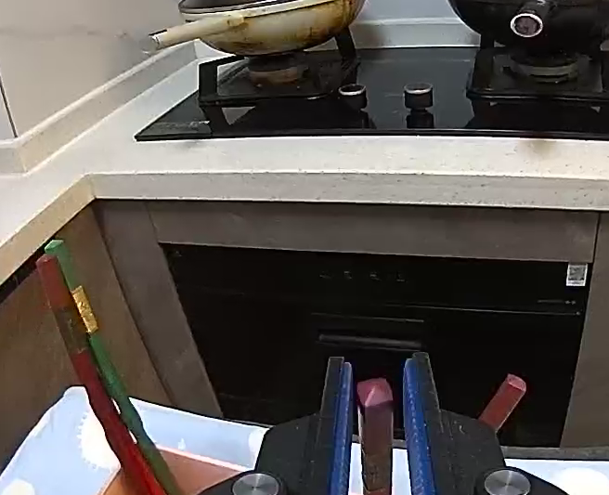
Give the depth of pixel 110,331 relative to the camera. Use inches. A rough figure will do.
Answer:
Approx. 34in.
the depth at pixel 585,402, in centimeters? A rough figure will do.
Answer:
Approx. 75cm.
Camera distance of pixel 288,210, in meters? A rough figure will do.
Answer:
Approx. 0.72m.
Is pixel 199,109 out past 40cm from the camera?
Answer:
Yes.
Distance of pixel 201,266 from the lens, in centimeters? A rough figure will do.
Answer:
Approx. 83cm.
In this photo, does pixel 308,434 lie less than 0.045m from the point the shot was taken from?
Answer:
No.
